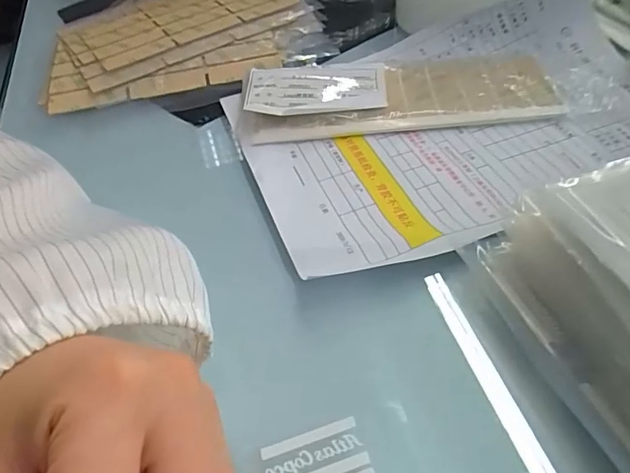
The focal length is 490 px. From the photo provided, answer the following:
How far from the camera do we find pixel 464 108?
0.33 m

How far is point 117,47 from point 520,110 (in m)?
0.32

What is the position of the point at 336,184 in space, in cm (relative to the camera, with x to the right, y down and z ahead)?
(1.4, -3.3, 30.6)

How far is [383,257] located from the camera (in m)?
0.26

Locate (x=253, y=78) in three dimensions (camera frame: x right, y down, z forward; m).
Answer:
(-0.046, -0.117, 0.362)

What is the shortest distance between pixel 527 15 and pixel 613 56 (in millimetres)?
72

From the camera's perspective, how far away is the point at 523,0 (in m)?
0.38

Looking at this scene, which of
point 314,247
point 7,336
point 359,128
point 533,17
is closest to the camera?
point 7,336

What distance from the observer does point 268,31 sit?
0.41 metres

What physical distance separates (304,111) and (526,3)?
0.20 meters

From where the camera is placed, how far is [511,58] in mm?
375

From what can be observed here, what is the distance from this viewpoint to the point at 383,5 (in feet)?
1.99

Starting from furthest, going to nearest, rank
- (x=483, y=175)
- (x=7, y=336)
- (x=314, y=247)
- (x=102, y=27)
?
1. (x=102, y=27)
2. (x=483, y=175)
3. (x=314, y=247)
4. (x=7, y=336)

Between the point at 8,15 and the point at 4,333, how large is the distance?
4.398 feet

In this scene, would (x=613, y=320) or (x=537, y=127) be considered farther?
(x=537, y=127)

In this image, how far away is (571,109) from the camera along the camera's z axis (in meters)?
0.33

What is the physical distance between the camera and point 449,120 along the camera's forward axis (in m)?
0.33

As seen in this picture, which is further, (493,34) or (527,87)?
(493,34)

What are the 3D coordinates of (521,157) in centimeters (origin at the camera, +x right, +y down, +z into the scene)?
(13.3, -5.1, 31.3)

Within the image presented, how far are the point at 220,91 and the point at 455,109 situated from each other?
0.18 m

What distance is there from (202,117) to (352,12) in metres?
0.32

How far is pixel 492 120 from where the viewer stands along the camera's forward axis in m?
0.33

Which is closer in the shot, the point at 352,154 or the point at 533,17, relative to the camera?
the point at 352,154
